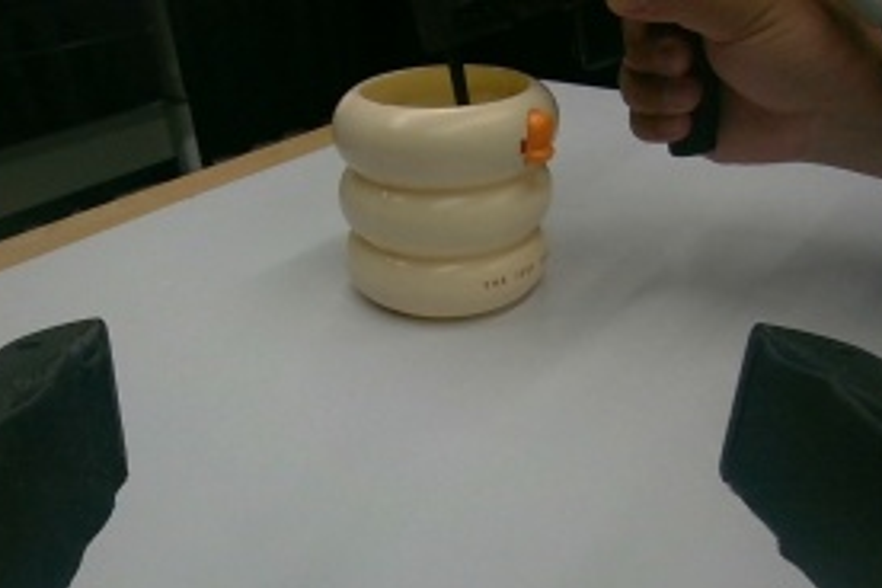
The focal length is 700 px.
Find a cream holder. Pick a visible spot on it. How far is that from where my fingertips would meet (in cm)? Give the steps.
Where the fingertips would meet: at (436, 396), depth ≈ 11.2 cm
Cream holder: at (445, 183), depth ≈ 29.7 cm
Forward = object depth - fingertip depth = 29.7 - 11.2 = 18.5 cm
Right of the fingertips ≈ 2.1 cm
Down from the fingertips ≈ -8.8 cm
Total distance = √(forward² + right² + down²) = √(18.5² + 2.1² + (-8.8)²) = 20.6 cm
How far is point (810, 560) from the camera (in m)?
0.081
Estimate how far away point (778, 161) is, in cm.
32.0
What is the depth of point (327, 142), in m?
0.637
